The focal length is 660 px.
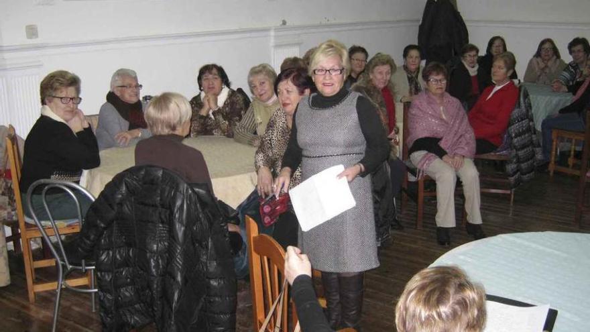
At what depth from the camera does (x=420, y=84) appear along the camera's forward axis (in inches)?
238

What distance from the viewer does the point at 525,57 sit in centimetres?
858

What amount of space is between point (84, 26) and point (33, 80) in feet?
1.93

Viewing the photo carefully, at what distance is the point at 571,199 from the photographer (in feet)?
17.3

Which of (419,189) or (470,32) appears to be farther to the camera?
(470,32)

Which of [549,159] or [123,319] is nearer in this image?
[123,319]

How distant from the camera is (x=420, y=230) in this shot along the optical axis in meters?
4.63

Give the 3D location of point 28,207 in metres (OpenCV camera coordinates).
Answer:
(-1.29, 0.20, 3.20)

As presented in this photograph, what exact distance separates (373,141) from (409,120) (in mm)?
1922

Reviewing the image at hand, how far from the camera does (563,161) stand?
20.6ft

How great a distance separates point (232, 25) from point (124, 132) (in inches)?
91.9

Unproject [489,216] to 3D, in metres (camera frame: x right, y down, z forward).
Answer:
(1.45, 0.37, 4.92)

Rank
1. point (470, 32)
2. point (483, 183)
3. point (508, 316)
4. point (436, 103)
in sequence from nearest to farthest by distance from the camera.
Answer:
point (508, 316)
point (436, 103)
point (483, 183)
point (470, 32)

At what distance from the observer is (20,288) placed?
379 cm

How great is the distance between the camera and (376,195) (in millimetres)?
3410

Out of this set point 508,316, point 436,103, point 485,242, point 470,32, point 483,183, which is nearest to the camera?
point 508,316

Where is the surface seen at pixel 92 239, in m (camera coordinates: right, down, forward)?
(-0.81, 0.29, 2.65)

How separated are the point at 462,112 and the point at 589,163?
2251mm

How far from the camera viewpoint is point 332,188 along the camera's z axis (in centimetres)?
264

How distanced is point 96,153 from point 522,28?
262 inches

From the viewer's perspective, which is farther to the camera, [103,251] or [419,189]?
[419,189]

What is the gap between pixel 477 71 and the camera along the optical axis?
6.68 m

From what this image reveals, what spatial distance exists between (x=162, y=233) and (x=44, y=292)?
1.58 m
